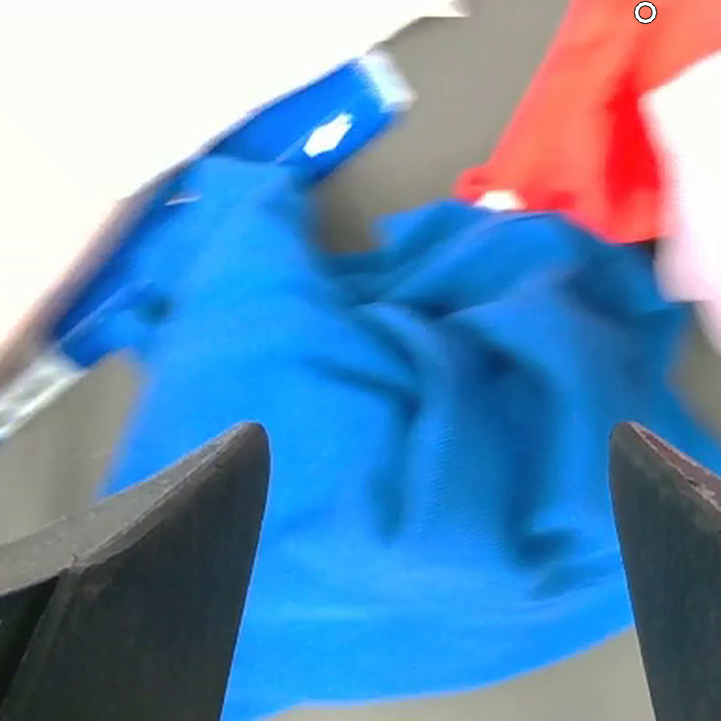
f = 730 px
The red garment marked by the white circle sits 10 in from the camera.
